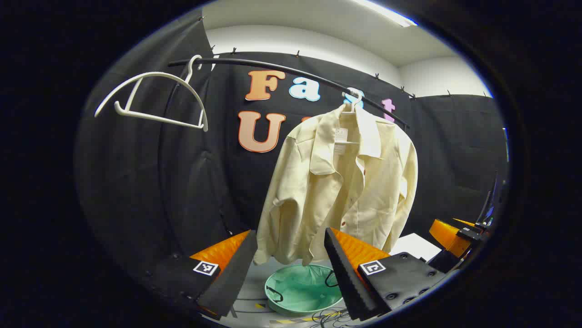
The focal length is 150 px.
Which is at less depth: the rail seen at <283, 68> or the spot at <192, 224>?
the rail seen at <283, 68>
